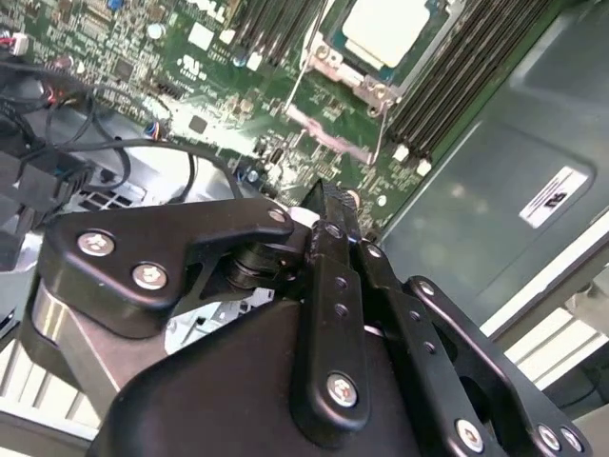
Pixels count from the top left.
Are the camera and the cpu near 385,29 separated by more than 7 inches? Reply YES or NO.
YES
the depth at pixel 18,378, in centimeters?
40.2 centimeters
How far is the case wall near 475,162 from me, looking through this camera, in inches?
9.7 inches
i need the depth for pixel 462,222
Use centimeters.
22.7 centimeters
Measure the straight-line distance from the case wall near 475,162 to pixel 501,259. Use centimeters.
8.6 centimeters
